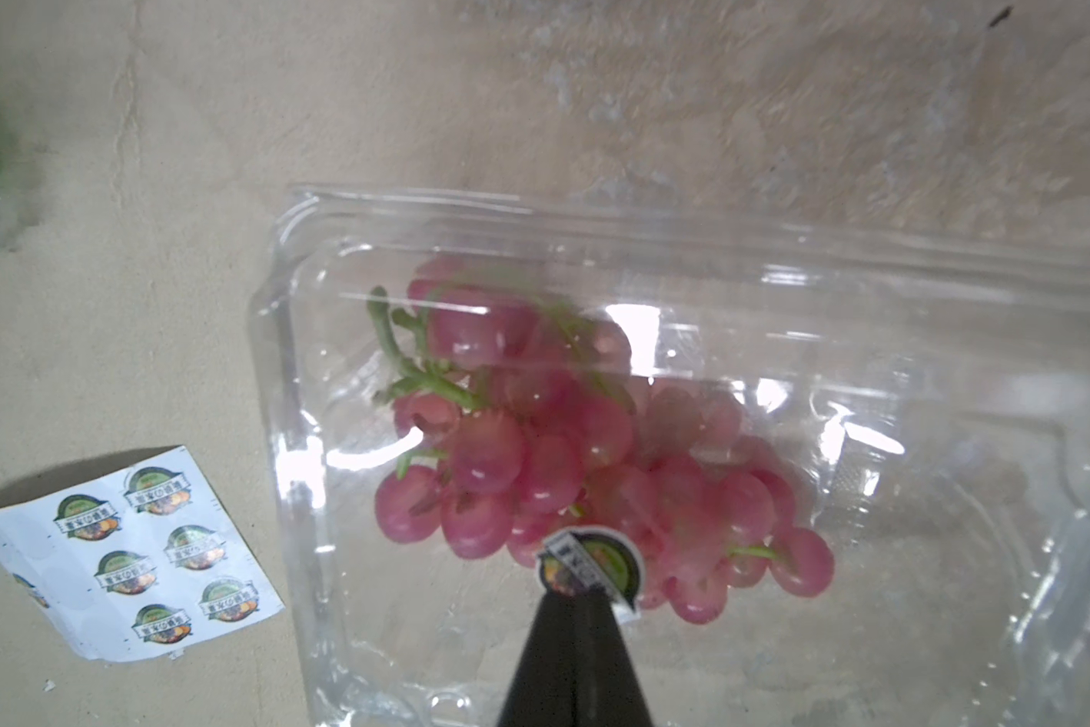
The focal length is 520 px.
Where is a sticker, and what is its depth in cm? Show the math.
Location: (590, 558)
Opposite edges: (542, 542), (642, 586)
Apparent span = √((642 - 542)² + (586 - 542)²) = 109 px
Real span ≈ 2.1 cm
Depth = focal length × real span / apparent span = 520 × 2.1 / 109 = 10.0 cm
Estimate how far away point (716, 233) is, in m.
0.148
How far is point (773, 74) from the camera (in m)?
0.134
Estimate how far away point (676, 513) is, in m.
0.145
